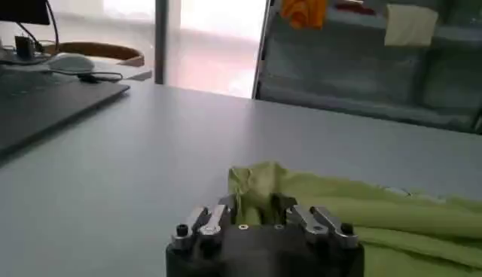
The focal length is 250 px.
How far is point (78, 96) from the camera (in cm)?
41.0
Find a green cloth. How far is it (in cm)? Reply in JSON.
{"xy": [419, 231], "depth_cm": 21.6}
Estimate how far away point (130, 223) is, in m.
0.19
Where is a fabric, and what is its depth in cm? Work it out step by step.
Position in the image: (412, 19)
Edge pixels: (388, 24), (434, 27)
Span in the image = sqrt((434 - 388)^2 + (27 - 24)^2) = 46 px
True span ≈ 19.4 cm
Depth = focal length * true span / span in the image = 250 * 19.4 / 46 = 105.4 cm
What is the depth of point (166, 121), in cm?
40.3
